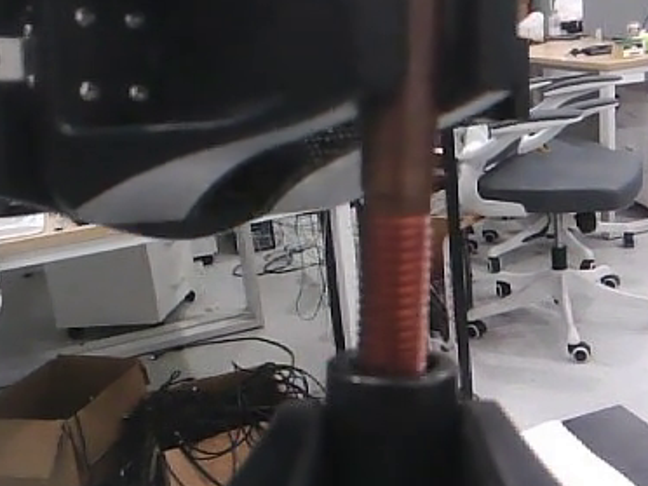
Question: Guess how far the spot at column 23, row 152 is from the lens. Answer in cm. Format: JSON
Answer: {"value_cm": 14.7}

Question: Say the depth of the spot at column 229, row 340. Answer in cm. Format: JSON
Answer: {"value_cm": 279.0}

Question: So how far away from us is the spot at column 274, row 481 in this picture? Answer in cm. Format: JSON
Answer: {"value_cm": 9.3}

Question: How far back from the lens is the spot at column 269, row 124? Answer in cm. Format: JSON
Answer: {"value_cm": 10.9}

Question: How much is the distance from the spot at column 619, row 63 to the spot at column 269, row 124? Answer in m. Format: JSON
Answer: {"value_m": 3.236}

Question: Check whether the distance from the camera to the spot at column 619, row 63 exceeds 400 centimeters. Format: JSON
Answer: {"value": false}

